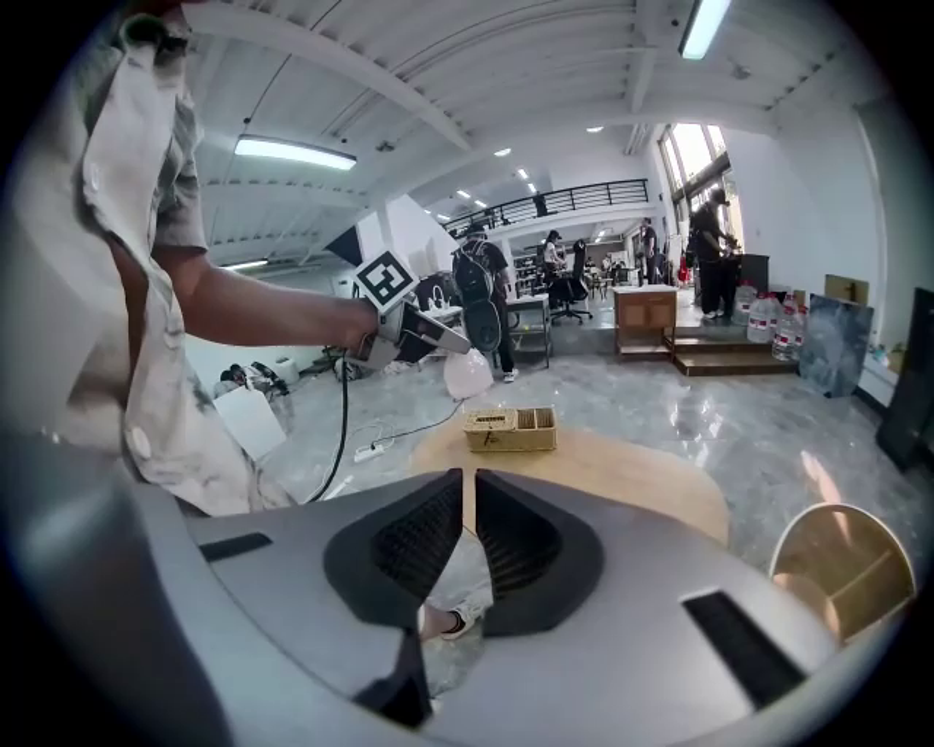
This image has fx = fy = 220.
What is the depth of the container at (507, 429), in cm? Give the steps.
Physical span ≈ 30.8 cm
Opposite edges: (464, 431), (555, 428)
Apparent span = √((555 - 464)² + (431 - 428)²) = 91 px
Depth = focal length × physical span / apparent span = 220 × 30.8 / 91 = 74.5 cm
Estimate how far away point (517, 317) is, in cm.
266.7
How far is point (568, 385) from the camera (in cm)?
203.7
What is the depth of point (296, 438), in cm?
207.2
